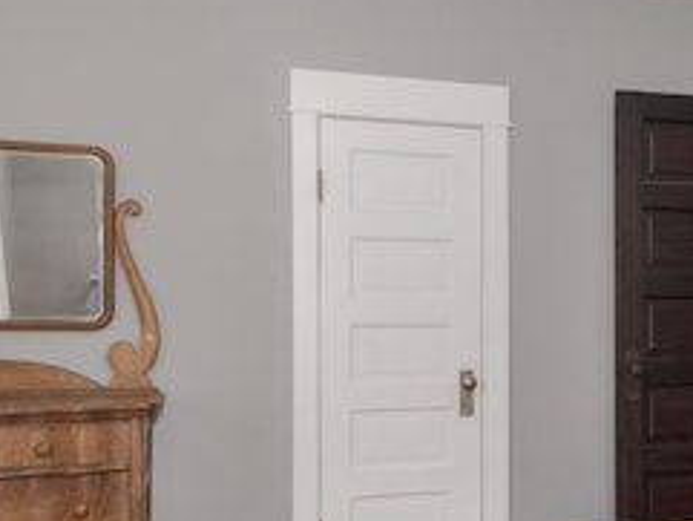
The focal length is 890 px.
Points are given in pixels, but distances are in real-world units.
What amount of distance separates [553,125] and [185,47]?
1398 millimetres

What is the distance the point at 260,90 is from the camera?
3.26 meters

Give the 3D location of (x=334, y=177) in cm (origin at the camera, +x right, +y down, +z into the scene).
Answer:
(-3, -30, 328)

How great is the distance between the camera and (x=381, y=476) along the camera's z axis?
327cm

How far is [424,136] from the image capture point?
3364 mm

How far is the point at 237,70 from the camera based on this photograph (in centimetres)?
326

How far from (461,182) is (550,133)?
0.43 m

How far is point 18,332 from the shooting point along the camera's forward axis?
120 inches

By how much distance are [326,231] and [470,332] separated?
665 millimetres

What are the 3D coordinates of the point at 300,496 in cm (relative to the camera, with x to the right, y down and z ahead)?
(-15, 85, 319)

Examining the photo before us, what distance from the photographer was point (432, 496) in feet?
10.8

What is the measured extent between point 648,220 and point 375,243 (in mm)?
1106

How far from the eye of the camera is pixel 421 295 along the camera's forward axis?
3.32 m

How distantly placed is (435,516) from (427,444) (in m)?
0.28

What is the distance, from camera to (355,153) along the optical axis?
10.9ft

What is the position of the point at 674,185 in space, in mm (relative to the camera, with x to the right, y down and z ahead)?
(1320, -299, 3458)

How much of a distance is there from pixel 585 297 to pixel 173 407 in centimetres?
161

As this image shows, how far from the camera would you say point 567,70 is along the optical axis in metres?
3.50
